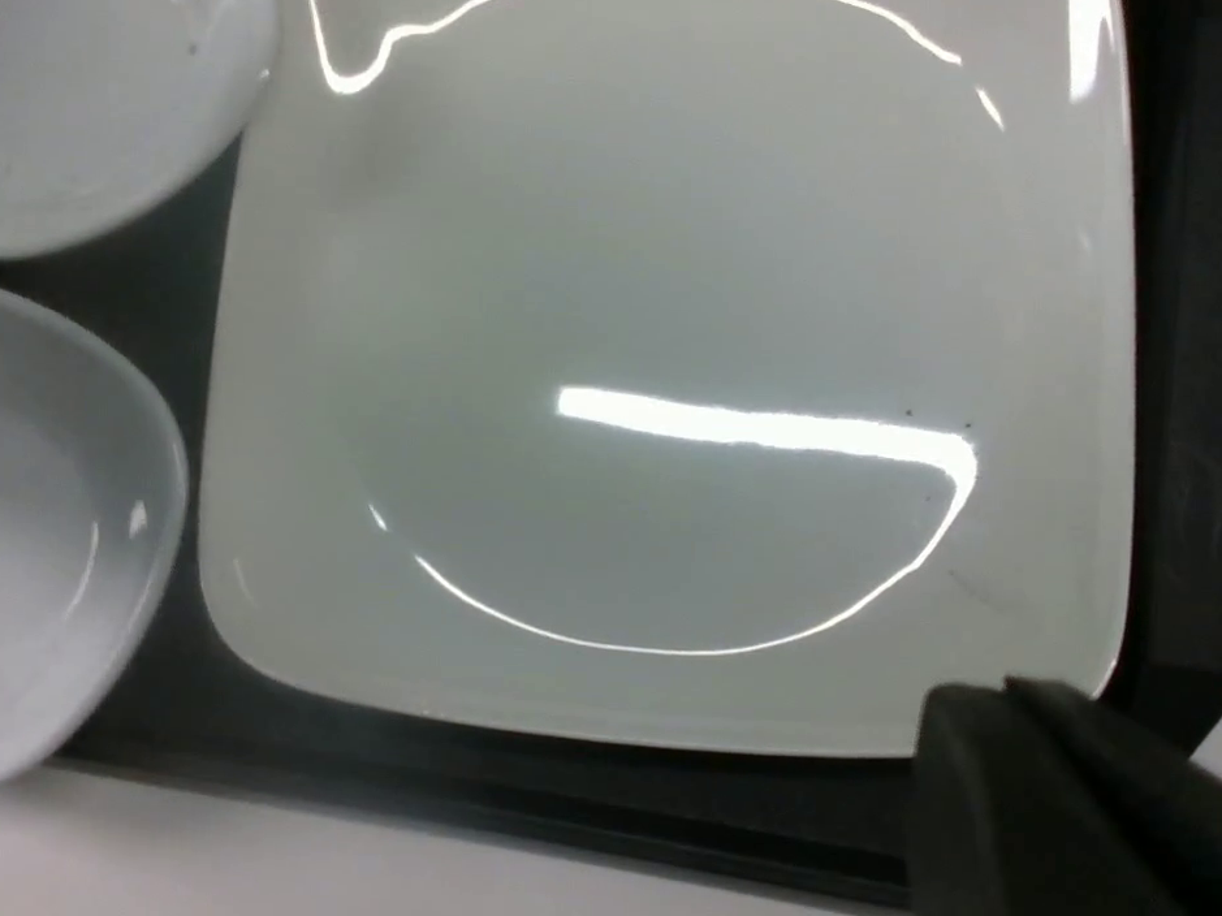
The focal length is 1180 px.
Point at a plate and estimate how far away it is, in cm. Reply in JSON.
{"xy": [669, 439], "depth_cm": 32.4}
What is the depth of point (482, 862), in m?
0.304
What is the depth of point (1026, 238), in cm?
33.0
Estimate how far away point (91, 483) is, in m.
0.328
